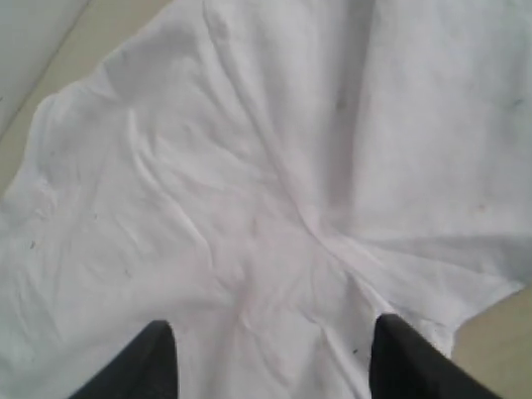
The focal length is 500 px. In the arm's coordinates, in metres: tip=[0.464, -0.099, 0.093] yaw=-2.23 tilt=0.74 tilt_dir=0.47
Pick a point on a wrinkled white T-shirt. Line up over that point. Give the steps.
Wrinkled white T-shirt: pixel (251, 202)
Going straight down, the gripper lands at: (424, 298)
Error right in the image ≈ -0.089 m
Error up in the image ≈ 0.035 m
Image right, in the arm's axes = (cos(yaw), sin(yaw)) = (cos(-2.23), sin(-2.23)) = (-0.612, -0.790)
Image up, in the arm's axes = (-sin(yaw), cos(yaw)) = (0.790, -0.612)
Move = error right × image right + error up × image up = -0.089 × (-0.612, -0.790) + 0.035 × (0.790, -0.612) = (0.082, 0.049) m
New position = tip + move = (0.464, -0.099) + (0.082, 0.049) = (0.546, -0.050) m
Distance to move = √(0.082² + 0.049²) = 0.096 m
Lined up before moving (within 0.02 m)? 0.096 ≥ 0.02, so no
